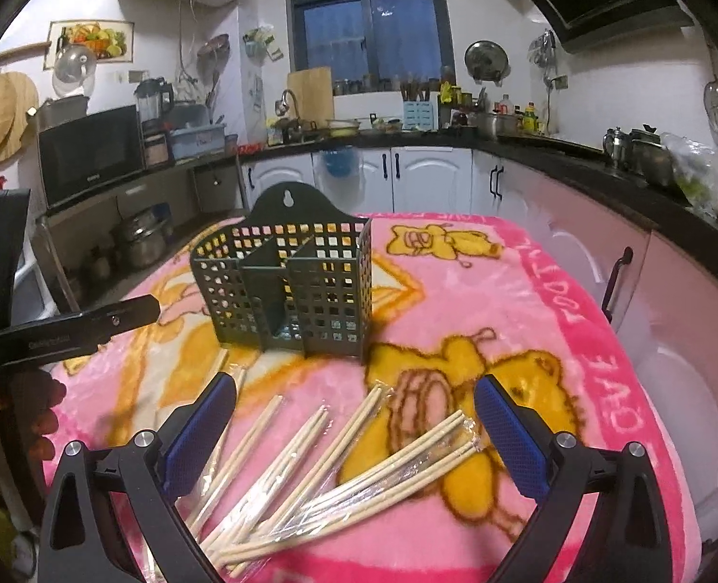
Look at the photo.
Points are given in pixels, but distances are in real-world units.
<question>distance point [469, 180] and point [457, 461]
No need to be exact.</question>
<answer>~56 in.</answer>
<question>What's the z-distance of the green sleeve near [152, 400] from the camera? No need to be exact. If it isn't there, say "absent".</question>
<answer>absent</answer>
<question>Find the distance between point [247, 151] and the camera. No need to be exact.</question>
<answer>~56 in.</answer>
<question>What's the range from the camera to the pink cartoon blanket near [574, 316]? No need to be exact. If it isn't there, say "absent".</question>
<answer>~12 in.</answer>
